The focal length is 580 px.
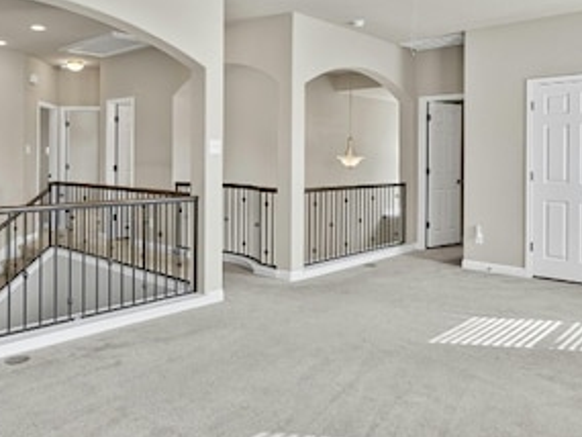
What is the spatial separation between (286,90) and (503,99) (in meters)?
2.60

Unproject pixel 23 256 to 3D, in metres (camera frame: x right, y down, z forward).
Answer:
(-3.30, 0.45, 7.00)

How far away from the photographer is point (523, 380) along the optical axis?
12.4 ft

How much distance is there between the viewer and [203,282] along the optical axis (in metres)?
5.35

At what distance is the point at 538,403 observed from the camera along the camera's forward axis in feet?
11.3

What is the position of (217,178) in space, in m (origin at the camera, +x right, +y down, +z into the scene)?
(-0.70, -0.39, 5.40)

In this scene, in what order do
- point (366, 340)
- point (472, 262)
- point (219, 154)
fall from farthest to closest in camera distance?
point (472, 262)
point (219, 154)
point (366, 340)

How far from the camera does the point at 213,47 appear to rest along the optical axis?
205 inches

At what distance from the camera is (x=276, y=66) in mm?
6257

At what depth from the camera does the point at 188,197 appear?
525 cm

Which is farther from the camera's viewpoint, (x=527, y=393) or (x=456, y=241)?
(x=456, y=241)

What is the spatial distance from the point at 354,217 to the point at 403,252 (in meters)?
1.70

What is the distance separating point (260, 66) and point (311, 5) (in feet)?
3.11

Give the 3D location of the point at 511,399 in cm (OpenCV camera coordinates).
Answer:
(122, 99, 350)

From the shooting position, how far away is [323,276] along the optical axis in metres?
6.64

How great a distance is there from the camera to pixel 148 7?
458 cm

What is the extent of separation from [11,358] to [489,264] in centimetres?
532

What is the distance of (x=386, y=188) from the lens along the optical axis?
8601 millimetres

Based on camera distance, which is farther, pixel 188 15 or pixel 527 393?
pixel 188 15

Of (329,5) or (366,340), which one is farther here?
(329,5)

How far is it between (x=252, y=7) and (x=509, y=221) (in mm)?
3802

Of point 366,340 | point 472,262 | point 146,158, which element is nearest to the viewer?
point 366,340

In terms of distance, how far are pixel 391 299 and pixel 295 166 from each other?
5.48 ft
